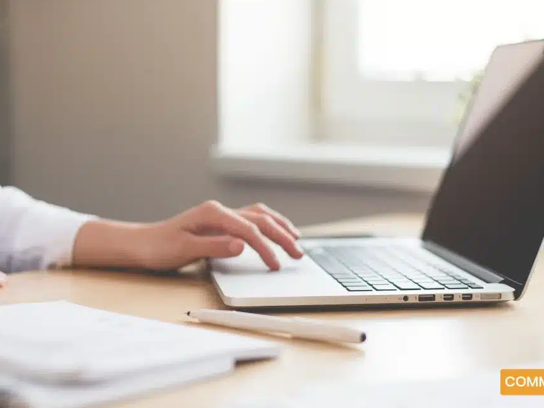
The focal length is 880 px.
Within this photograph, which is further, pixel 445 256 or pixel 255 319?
pixel 445 256

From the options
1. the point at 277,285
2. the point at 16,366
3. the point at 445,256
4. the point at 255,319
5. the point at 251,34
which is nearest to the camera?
the point at 16,366

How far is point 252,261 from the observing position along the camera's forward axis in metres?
0.96

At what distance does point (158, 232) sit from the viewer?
97 cm

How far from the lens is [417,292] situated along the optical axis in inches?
30.2

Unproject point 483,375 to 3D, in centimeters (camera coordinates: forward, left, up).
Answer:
(56, -13, -11)

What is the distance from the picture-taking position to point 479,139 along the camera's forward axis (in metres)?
1.07

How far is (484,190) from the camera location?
0.99 metres

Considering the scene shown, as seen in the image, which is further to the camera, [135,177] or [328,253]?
[135,177]

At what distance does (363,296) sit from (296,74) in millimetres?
1138

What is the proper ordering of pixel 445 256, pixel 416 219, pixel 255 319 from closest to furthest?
pixel 255 319
pixel 445 256
pixel 416 219

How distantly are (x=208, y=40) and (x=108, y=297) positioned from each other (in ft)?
3.16

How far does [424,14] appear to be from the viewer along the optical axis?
1.75 meters

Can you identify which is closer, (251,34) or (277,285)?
(277,285)

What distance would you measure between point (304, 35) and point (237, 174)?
366mm

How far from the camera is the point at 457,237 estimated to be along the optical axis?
1009mm

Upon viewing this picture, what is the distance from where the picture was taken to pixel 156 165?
70.2 inches

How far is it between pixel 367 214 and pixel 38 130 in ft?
2.61

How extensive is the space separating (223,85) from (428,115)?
1.33 feet

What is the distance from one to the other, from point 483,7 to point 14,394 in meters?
1.41

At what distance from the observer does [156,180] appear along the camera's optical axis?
70.3 inches

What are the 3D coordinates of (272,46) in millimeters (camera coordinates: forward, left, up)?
(1785, 0, 318)

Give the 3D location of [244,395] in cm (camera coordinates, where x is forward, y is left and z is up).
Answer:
(51, 2, -11)
